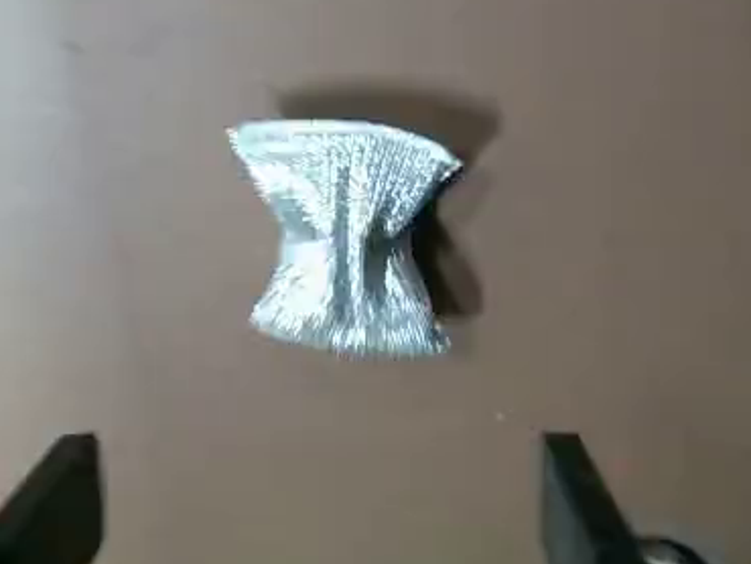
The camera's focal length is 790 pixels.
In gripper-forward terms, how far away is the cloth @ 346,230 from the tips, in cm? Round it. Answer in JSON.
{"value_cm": 15}

